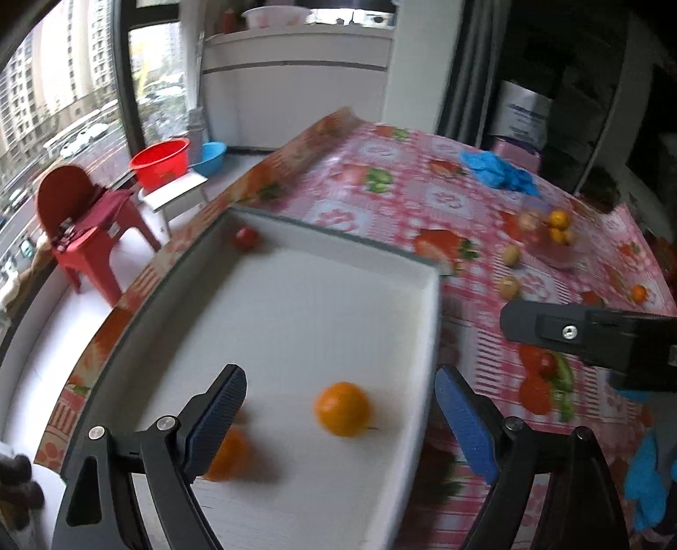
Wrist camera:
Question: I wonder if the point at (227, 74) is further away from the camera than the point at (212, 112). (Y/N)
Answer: N

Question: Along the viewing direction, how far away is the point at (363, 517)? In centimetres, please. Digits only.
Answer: 11.6

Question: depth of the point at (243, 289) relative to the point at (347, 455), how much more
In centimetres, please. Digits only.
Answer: 8.1

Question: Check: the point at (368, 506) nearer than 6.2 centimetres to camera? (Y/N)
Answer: N

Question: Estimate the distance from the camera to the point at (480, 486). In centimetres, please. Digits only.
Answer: 13.0

